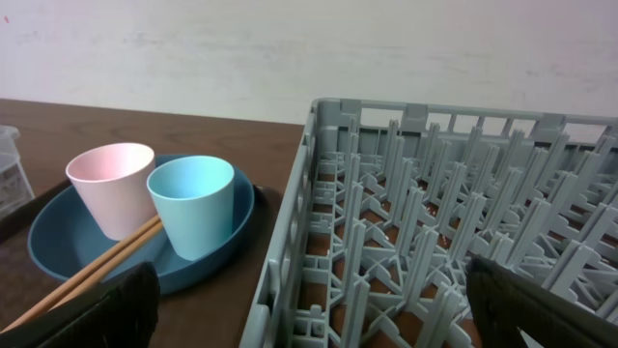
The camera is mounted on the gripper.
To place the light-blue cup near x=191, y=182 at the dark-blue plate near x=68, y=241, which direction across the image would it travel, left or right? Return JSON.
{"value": "left"}
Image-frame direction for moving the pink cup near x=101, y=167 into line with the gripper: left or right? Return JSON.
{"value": "right"}
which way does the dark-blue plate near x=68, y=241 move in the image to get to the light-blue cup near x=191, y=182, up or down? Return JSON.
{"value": "up"}
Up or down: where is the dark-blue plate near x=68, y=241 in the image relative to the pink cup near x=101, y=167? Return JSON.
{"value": "down"}
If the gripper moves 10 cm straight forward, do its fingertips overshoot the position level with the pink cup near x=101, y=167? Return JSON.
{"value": false}
